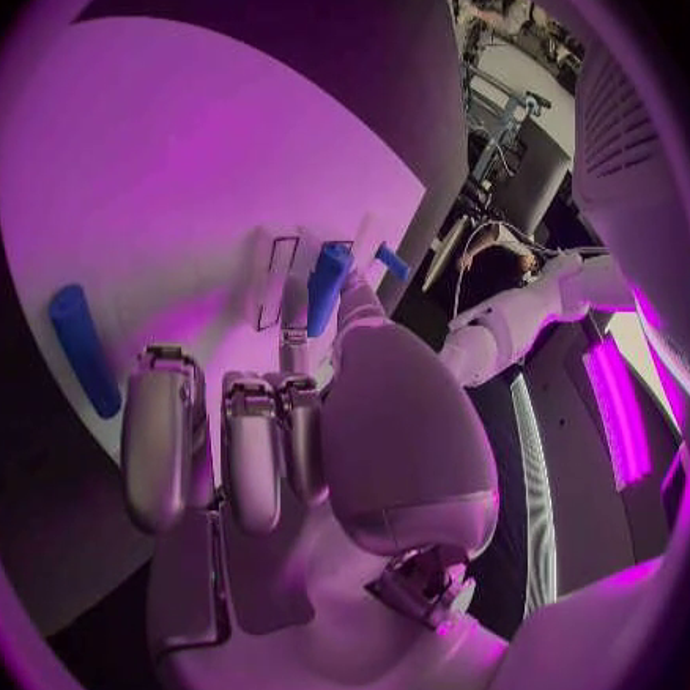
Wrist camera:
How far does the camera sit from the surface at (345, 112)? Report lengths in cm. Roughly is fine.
I'd estimate 10 centimeters.
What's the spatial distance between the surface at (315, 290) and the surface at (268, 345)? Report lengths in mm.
Estimated: 61 millimeters.
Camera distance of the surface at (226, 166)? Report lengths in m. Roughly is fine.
The depth is 0.07 meters.
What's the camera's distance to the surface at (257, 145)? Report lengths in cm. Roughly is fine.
7 centimeters.
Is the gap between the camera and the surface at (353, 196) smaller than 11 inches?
Yes
